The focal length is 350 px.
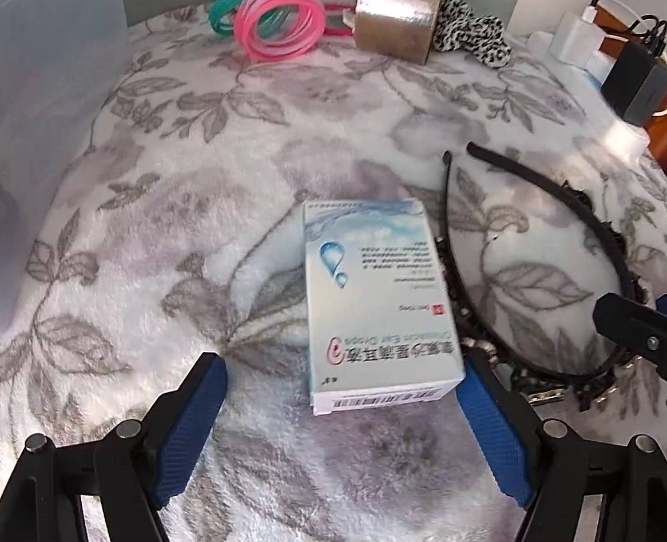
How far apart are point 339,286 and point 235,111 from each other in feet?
0.476

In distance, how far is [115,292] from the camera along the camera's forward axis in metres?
0.132

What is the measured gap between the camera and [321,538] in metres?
0.093

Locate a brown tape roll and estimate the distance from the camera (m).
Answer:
(398,12), 0.189 m

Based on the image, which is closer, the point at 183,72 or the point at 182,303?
the point at 182,303

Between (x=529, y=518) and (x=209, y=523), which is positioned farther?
(x=209, y=523)

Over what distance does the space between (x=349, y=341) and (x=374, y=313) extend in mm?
12

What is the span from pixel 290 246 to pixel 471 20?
24.7 centimetres

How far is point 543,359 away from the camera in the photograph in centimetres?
12.6

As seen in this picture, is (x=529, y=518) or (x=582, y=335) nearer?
(x=529, y=518)

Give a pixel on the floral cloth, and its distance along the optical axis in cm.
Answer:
(284, 112), 19.3 cm

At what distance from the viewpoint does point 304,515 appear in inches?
3.80

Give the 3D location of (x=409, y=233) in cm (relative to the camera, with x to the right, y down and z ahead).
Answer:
(2.7, -1.3, 12.2)

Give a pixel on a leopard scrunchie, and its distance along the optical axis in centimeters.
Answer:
(472, 32), 22.7 centimeters

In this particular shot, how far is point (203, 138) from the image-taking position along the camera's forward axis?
0.180m

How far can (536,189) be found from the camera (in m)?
0.176

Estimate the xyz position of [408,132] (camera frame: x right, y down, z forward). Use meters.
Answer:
(0.043, -0.080, 0.190)

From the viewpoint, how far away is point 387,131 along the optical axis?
7.44 inches

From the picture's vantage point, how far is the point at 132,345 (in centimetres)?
12.1

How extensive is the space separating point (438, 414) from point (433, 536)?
4.6cm
